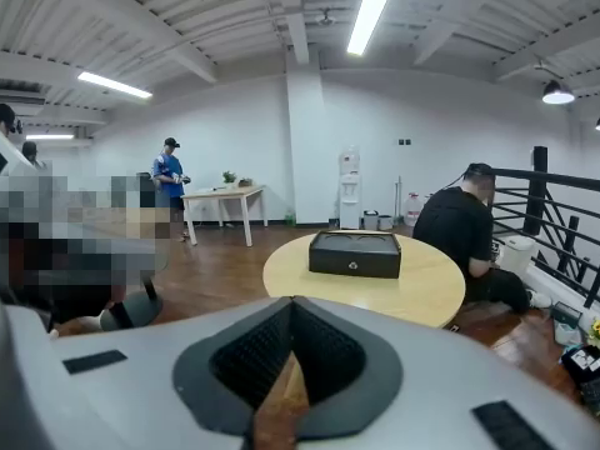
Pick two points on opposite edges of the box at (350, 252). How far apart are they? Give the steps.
True size: about 24.2 cm
Endpoints: (308, 250), (400, 256)
Size in the image = sqrt((400 - 308)^2 + (256 - 250)^2) = 92 px
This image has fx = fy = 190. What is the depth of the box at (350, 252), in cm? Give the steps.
Depth = focal length * true size / size in the image = 190 * 24.2 / 92 = 50.0 cm
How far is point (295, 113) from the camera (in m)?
2.80
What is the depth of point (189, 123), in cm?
327.4
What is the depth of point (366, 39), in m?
1.55
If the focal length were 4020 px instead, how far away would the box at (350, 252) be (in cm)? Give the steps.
Depth = focal length * true size / size in the image = 4020 * 24.2 / 92 = 1057.4 cm
